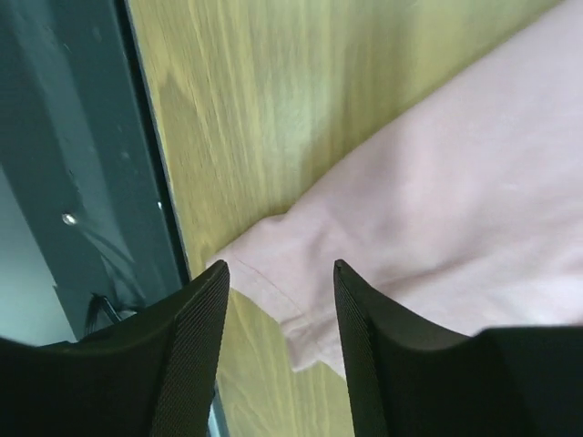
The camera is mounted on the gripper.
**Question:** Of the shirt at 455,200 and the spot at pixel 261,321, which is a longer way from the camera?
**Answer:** the spot at pixel 261,321

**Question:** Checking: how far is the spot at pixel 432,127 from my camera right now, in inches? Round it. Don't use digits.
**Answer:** seven inches

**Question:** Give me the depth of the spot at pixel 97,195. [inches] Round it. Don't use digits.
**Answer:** ten inches

